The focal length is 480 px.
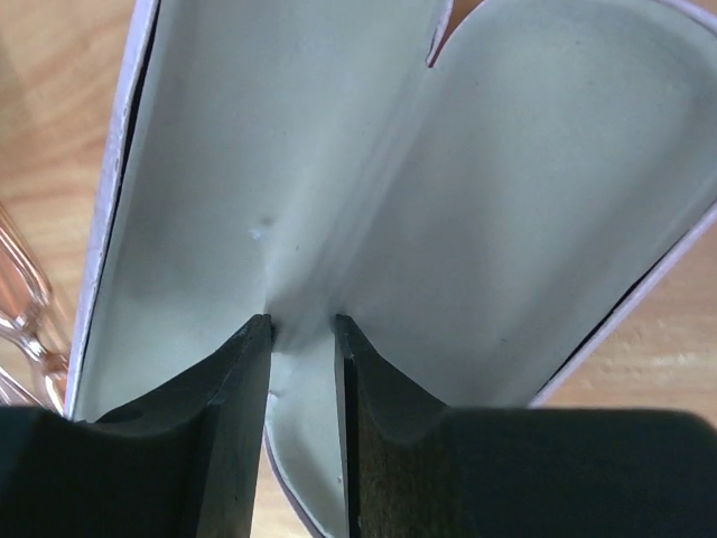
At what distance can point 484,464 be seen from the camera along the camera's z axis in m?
0.032

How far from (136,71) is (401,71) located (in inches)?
2.82

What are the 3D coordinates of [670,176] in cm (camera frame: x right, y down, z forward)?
(7.2, -2.1, 11.6)

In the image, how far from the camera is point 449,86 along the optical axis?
11.6cm

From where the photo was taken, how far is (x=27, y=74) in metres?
0.142

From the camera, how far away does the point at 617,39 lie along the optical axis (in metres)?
0.106

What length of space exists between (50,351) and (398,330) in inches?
5.79

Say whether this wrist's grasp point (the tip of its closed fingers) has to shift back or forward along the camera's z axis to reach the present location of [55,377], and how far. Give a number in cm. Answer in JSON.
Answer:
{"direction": "forward", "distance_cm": 4.7}

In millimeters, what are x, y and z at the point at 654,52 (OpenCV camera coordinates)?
(62, -46, 105)

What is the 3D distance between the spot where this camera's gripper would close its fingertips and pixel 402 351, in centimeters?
3.2

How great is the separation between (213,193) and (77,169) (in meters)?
0.055

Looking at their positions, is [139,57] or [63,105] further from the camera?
[63,105]

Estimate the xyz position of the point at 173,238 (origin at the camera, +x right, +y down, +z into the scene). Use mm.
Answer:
(-56, -9, 142)

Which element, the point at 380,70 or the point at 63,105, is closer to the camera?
the point at 380,70

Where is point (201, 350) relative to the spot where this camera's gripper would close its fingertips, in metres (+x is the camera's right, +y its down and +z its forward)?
(-0.034, 0.008, 0.007)

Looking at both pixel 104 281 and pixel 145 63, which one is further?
pixel 104 281

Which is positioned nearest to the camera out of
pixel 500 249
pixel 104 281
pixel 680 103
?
pixel 680 103

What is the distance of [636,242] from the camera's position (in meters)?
0.123

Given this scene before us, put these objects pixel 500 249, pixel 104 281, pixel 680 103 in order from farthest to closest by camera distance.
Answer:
pixel 104 281, pixel 500 249, pixel 680 103

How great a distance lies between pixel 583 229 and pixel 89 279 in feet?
0.505

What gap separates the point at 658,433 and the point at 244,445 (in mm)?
81

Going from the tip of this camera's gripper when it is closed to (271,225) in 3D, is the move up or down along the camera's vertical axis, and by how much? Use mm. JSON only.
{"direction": "up", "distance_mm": 31}

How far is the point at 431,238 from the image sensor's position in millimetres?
132

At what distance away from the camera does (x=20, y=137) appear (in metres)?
0.152

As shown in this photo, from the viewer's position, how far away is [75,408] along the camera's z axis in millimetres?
176

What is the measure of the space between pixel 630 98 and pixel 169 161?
0.380 feet

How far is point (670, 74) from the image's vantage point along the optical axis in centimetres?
10.7
